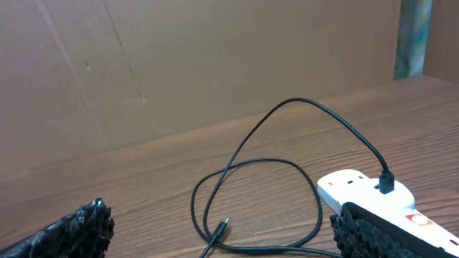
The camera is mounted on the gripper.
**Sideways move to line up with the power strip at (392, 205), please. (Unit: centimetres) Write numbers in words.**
right by sixteen centimetres

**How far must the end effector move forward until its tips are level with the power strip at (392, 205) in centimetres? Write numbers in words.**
eleven centimetres

